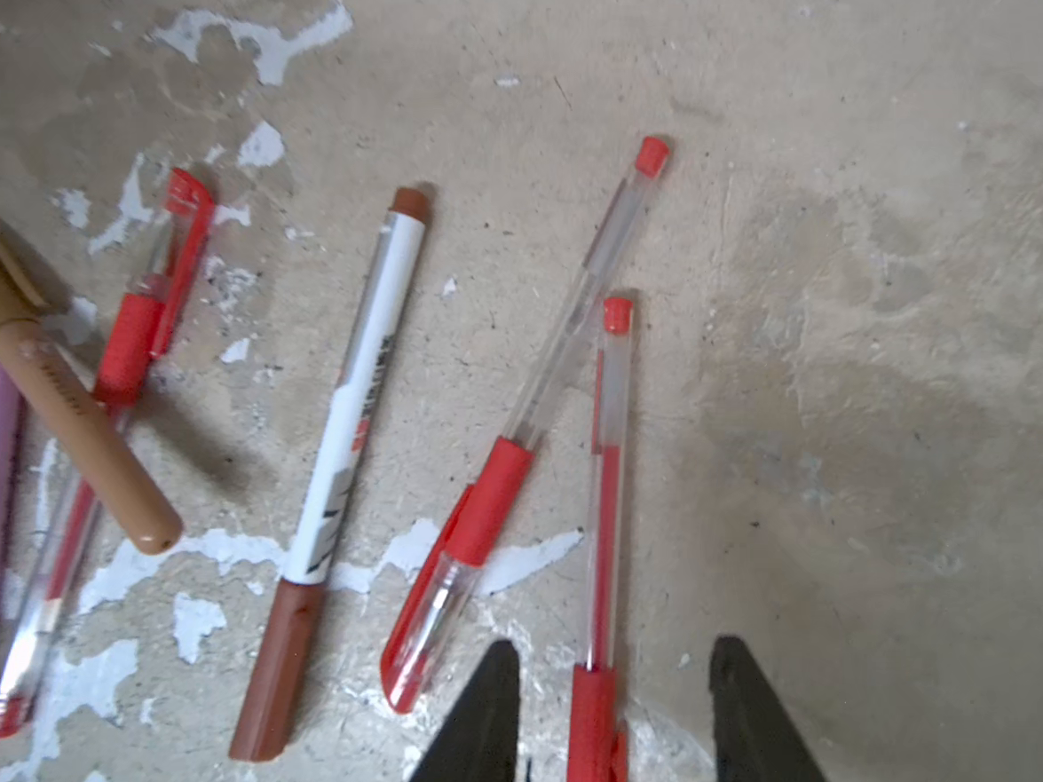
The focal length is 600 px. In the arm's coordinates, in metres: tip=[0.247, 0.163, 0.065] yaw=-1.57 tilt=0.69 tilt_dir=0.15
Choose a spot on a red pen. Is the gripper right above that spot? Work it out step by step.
Red pen: at (448, 576)
Spot straight below the gripper: (637, 606)
Offset right in the picture ~ -0.045 m
Offset up in the picture ~ 0.007 m
Picture right, in the arm's axes = (cos(yaw), sin(yaw)) = (cos(-1.57), sin(-1.57)) = (0.001, -1.000)
Picture up, in the arm's axes = (-sin(yaw), cos(yaw)) = (1.000, 0.001)
Move = offset right * picture right + offset up * picture up = -0.045 * (0.001, -1.000) + 0.007 * (1.000, 0.001) = (0.007, 0.045) m
Target = tip + move = (0.247, 0.163) + (0.007, 0.045) = (0.254, 0.208) m
Distance to move = sqrt(0.007**2 + 0.045**2) = 0.046 m
Lined up (within 0.02 m)? 0.046 >= 0.02, so no
